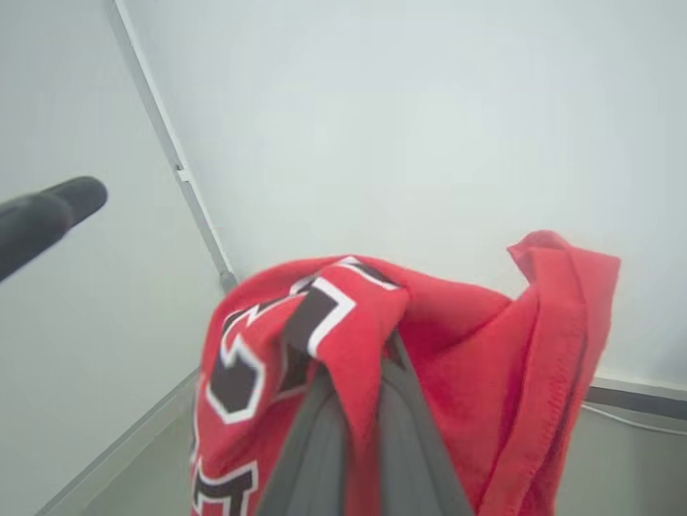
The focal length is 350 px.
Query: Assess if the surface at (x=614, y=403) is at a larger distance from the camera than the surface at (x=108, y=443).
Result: no
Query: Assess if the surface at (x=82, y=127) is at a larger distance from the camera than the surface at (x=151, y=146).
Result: no
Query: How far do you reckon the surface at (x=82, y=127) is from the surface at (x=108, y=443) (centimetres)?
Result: 58.4
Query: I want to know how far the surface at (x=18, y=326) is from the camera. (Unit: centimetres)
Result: 55.3
